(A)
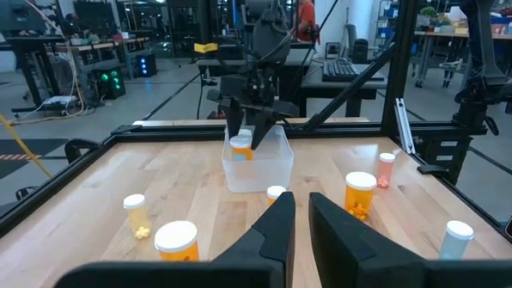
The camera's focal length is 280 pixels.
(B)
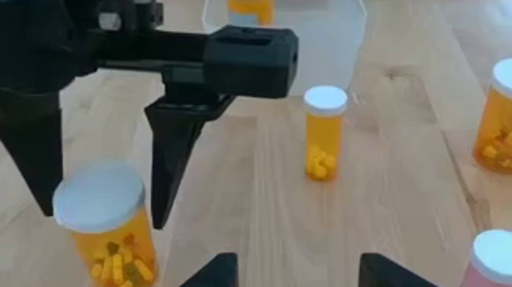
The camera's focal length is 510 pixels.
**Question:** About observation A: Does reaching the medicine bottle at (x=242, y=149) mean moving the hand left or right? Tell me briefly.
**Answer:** Easy: left.

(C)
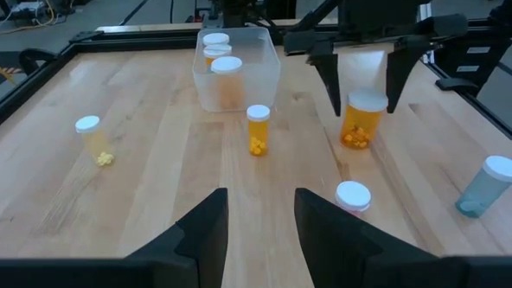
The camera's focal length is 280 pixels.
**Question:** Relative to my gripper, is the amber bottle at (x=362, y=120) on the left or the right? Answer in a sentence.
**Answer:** The answer is right.

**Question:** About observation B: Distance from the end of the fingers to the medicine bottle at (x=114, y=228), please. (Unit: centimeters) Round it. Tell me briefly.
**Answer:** My estimate: 15 cm.

